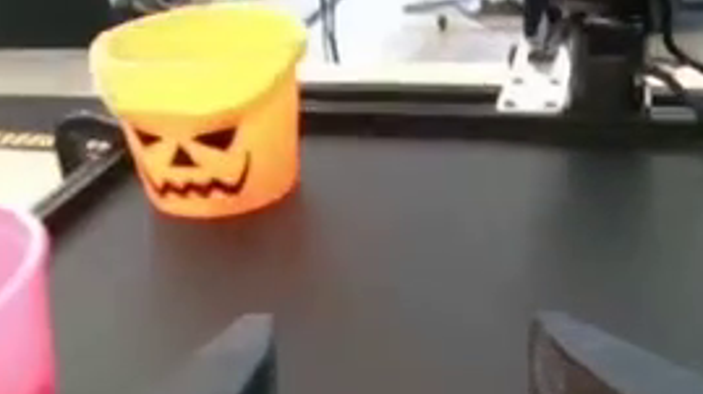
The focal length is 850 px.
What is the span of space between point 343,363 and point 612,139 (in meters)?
0.332

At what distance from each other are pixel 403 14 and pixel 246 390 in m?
4.055

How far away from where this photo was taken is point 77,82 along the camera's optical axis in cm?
368.5

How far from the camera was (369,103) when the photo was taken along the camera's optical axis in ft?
2.429

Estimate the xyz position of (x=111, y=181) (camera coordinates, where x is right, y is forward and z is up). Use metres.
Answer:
(-0.189, 0.658, 0.012)

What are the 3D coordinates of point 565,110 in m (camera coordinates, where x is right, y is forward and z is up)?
(0.167, 0.670, 0.067)

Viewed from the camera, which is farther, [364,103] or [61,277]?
[364,103]

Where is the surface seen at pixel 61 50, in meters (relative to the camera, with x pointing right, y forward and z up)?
(-1.433, 4.142, 0.720)

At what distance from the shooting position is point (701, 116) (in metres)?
0.645

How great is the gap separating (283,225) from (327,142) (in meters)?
0.148

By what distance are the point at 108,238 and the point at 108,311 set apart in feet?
0.312

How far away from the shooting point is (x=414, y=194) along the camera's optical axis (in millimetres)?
610

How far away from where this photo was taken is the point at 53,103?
3.448m

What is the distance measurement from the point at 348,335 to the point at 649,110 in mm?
340

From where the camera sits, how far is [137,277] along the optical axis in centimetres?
53.2

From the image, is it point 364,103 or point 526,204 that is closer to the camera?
point 526,204

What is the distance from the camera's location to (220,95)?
0.544 meters

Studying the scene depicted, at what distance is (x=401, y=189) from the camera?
61.6cm

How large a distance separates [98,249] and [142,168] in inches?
2.57

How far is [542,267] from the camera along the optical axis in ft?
1.670
